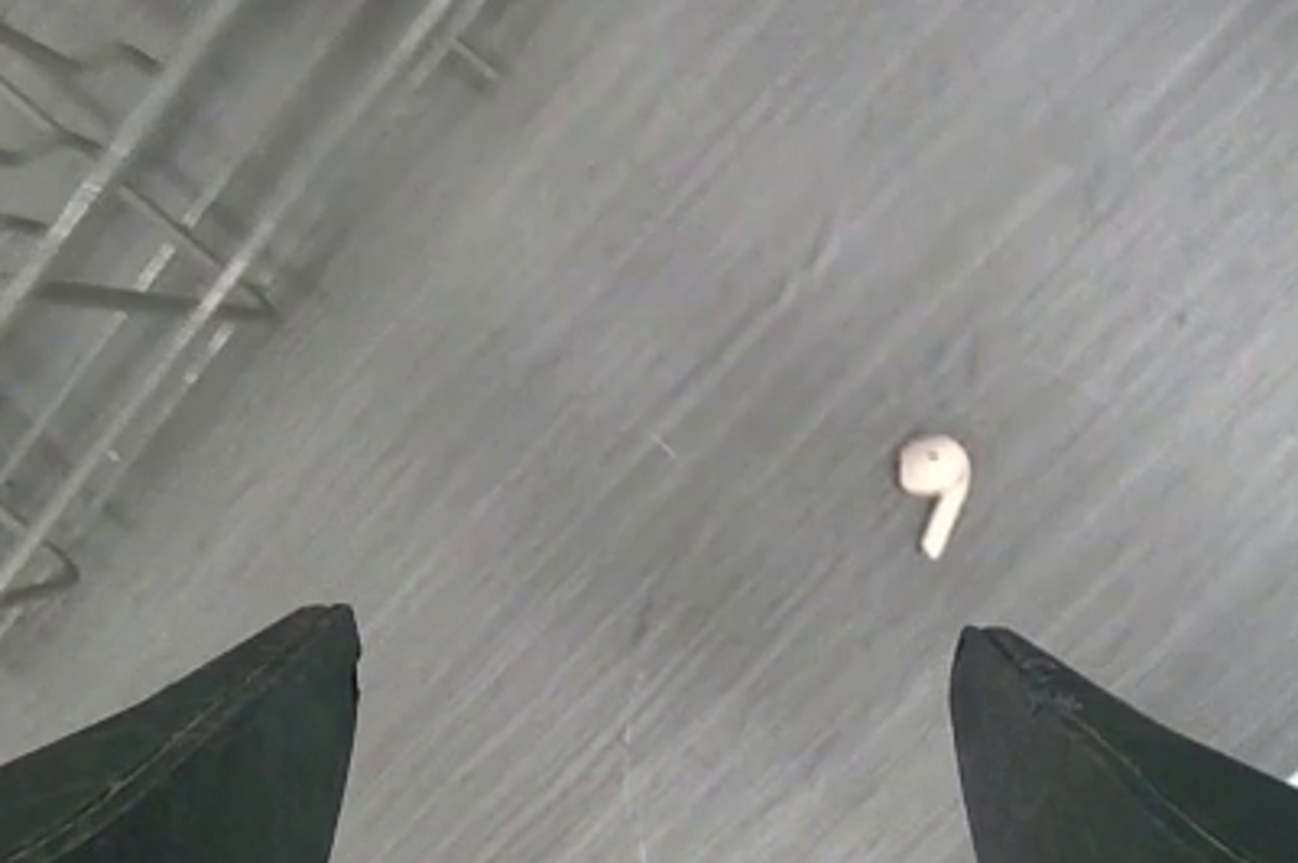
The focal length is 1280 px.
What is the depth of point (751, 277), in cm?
33.7
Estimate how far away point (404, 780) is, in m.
0.364
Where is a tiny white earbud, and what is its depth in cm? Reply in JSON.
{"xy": [932, 462], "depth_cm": 32.7}
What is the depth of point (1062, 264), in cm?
32.7
